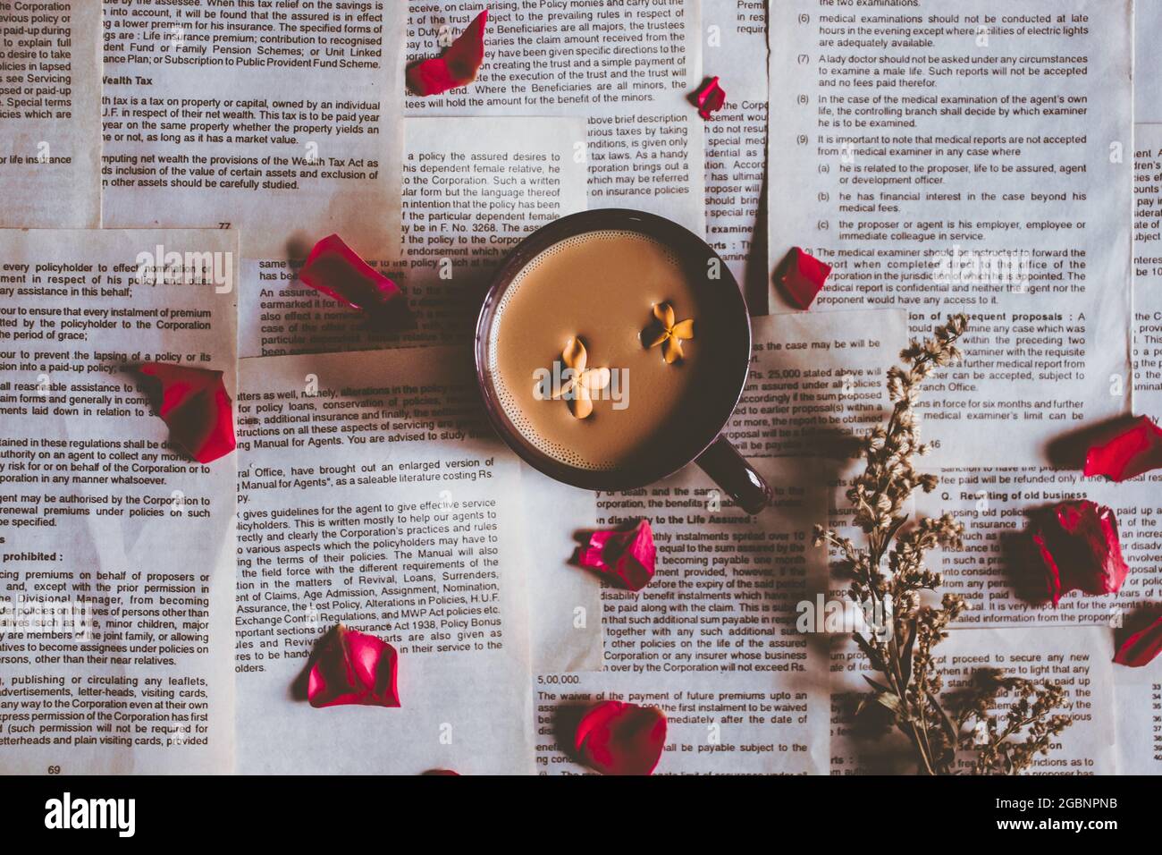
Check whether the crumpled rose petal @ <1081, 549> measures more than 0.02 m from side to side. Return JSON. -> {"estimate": true}
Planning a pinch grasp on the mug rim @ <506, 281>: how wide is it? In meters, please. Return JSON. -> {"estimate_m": 0.086}
